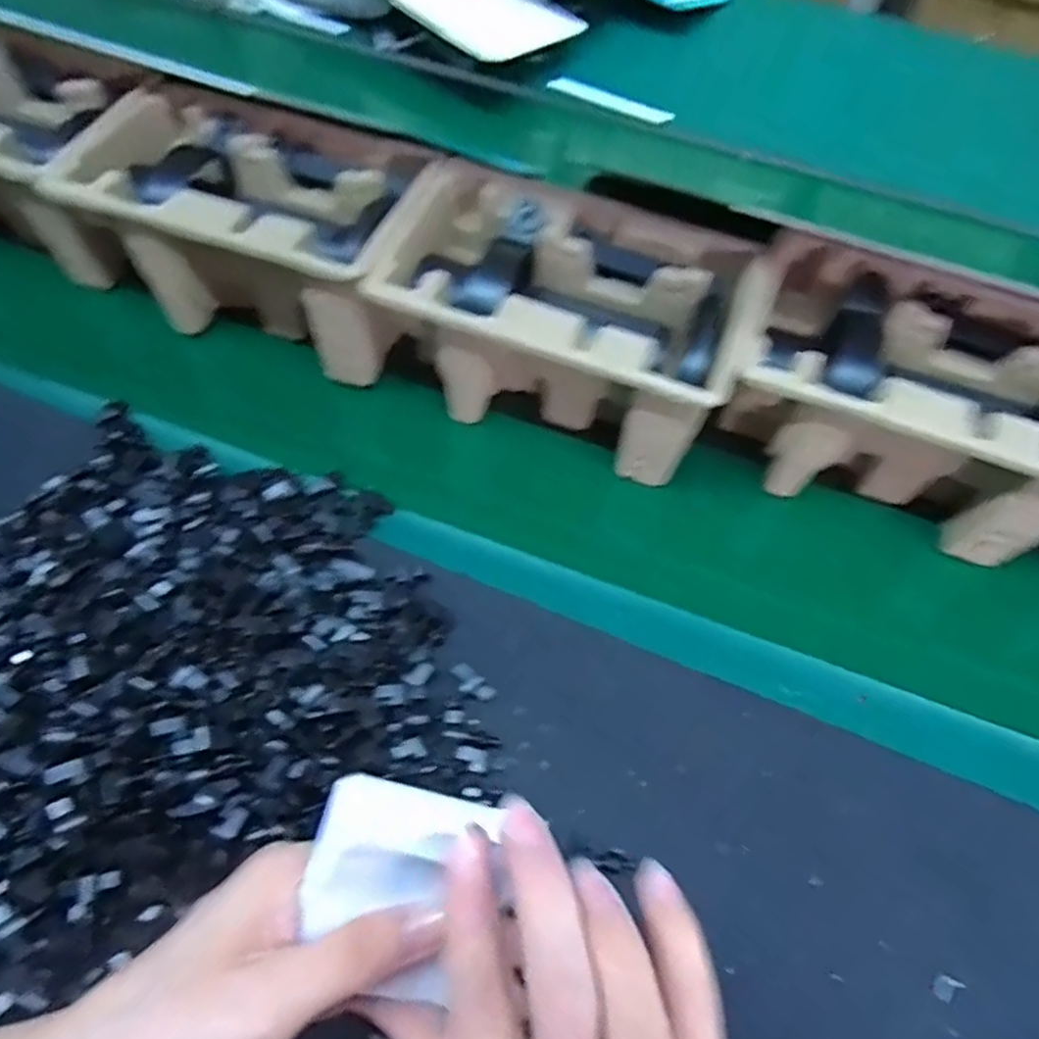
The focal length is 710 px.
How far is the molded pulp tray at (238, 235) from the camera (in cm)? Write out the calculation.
Endpoints: (42, 174), (374, 264)
Physical span: about 24.6 cm
Span in pixels = sqrt((374 - 42)^2 + (264 - 174)^2) = 344 px
Depth = focal length * physical span / span in pixels = 710 * 24.6 / 344 = 50.8 cm
